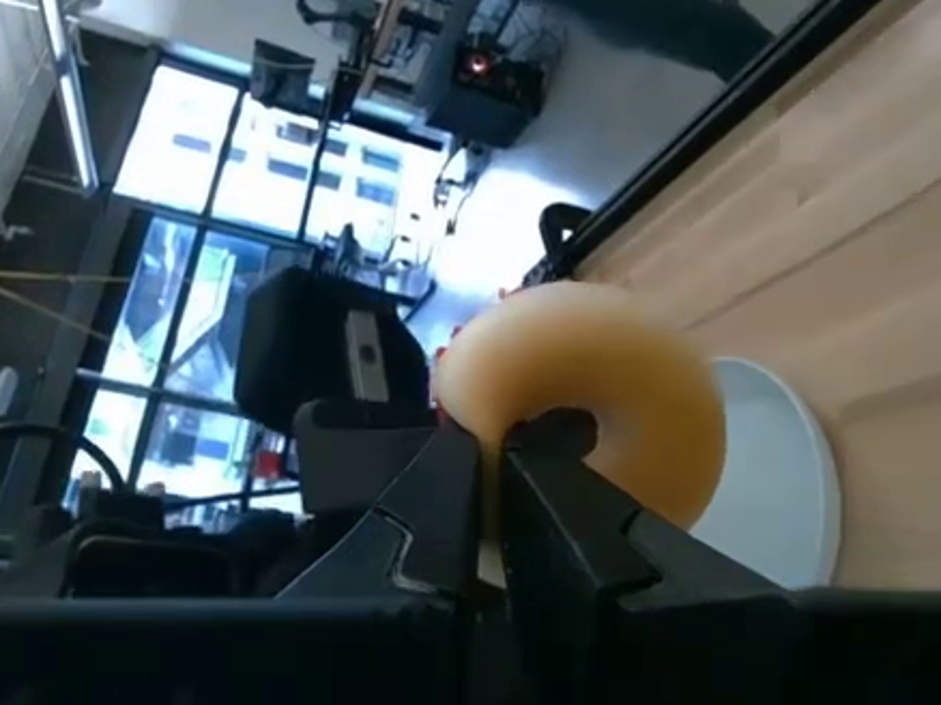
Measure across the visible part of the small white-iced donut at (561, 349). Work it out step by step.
Real size ≈ 4.2 cm
Edge pixels: (447, 414), (719, 399)
Apparent size = sqrt((719 - 447)^2 + (414 - 399)^2) = 272 px
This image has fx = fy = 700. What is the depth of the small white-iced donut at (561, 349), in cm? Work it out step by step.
Distance from the camera = focal length * real size / apparent size = 700 * 4.2 / 272 = 10.8 cm
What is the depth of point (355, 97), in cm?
385.4
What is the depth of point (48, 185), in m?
4.468
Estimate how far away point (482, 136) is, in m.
3.632
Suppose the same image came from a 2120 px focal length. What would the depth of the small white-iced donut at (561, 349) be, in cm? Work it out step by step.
Distance from the camera = focal length * real size / apparent size = 2120 * 4.2 / 272 = 32.7 cm
